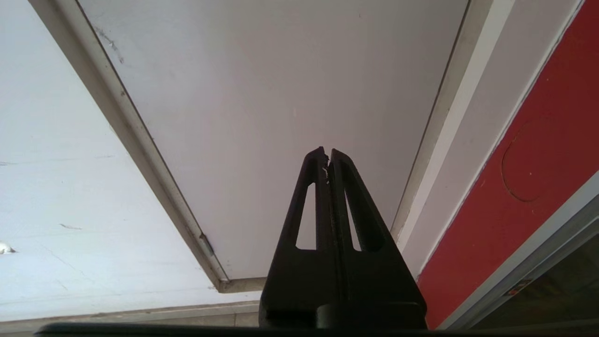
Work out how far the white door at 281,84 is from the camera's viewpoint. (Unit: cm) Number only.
48.8

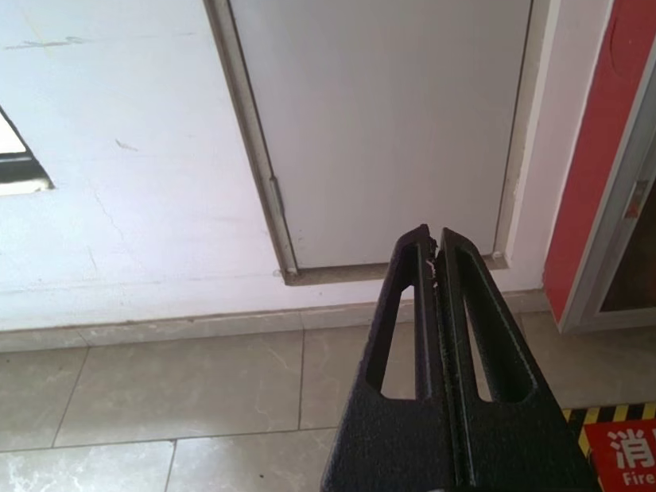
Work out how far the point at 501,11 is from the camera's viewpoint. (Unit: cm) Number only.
87.8

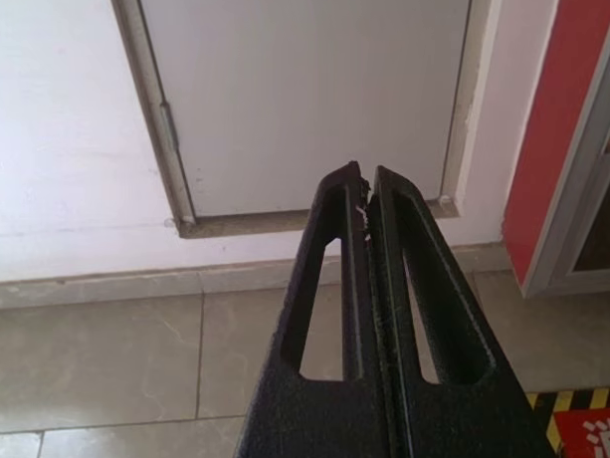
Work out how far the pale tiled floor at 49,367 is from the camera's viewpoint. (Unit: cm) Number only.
137.6

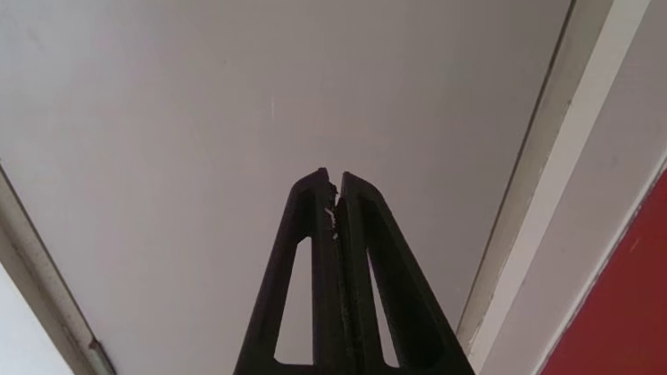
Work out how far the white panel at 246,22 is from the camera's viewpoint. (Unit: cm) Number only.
46.1

